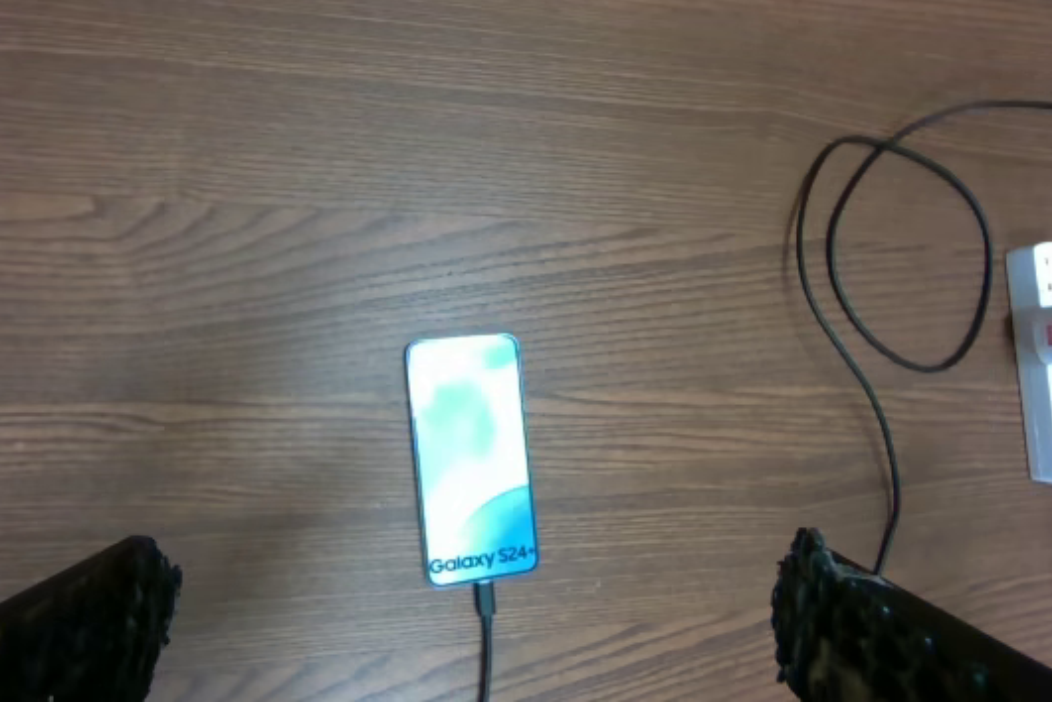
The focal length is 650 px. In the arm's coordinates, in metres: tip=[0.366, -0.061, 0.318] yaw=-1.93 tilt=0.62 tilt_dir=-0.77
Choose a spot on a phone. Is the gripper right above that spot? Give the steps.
Phone: at (478, 534)
Spot straight below the gripper: (338, 452)
Gap right in the image ~ 0.090 m
Gap up in the image ~ -0.053 m
Image right, in the arm's axes = (cos(yaw), sin(yaw)) = (cos(-1.93), sin(-1.93)) = (-0.352, -0.936)
Image up, in the arm's axes = (-sin(yaw), cos(yaw)) = (0.936, -0.352)
Move = gap right * image right + gap up * image up = 0.090 * (-0.352, -0.936) + (-0.053) * (0.936, -0.352) = (-0.081, -0.066) m
New position = tip + move = (0.366, -0.061) + (-0.081, -0.066) = (0.285, -0.127) m
Distance to move = sqrt((-0.081)**2 + (-0.066)**2) = 0.104 m
Lined up (within 0.02 m)? 0.104 >= 0.02, so no
